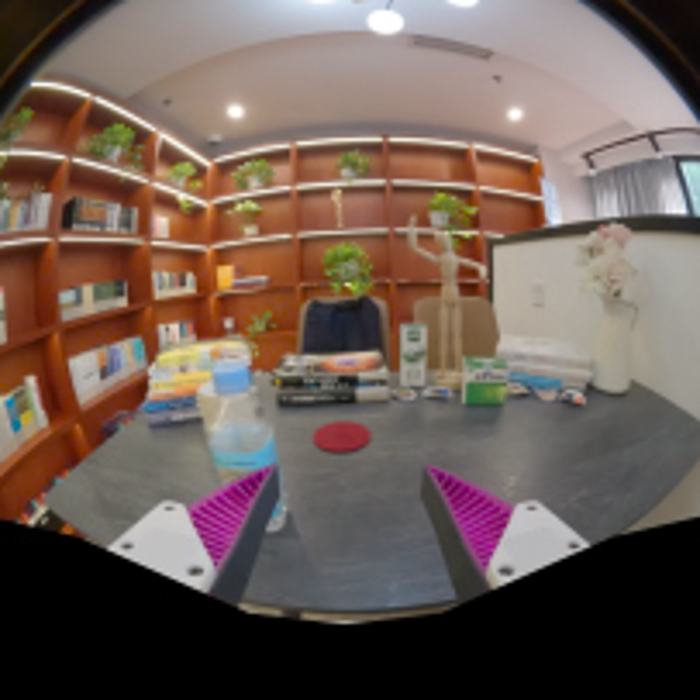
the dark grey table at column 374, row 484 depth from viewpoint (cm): 33
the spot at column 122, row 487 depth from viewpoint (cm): 28
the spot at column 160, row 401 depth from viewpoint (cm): 49
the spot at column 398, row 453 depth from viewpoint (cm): 40
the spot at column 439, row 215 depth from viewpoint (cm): 225
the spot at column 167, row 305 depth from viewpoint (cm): 212
